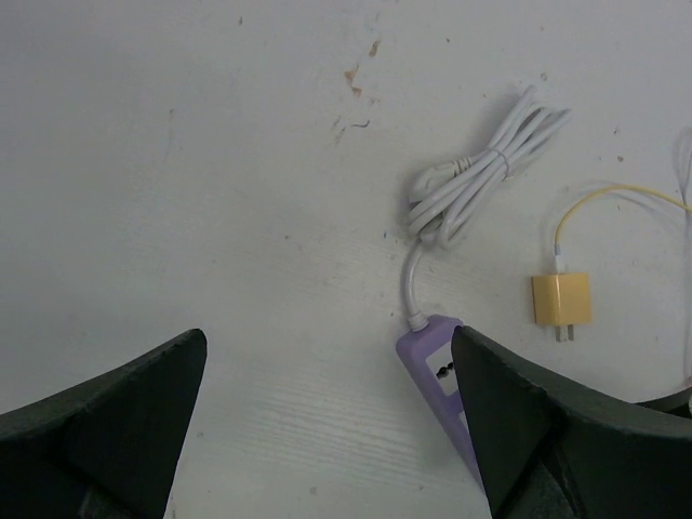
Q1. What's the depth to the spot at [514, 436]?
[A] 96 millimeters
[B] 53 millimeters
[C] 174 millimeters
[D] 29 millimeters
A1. A

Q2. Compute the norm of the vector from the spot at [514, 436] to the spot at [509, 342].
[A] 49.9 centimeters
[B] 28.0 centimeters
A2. B

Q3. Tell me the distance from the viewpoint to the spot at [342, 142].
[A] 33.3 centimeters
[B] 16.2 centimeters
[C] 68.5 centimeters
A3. A

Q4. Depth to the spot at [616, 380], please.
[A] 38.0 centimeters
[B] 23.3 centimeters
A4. A

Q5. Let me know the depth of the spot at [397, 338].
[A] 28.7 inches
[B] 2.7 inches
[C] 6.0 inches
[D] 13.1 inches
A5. D

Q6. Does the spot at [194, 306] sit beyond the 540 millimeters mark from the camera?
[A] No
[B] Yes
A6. A

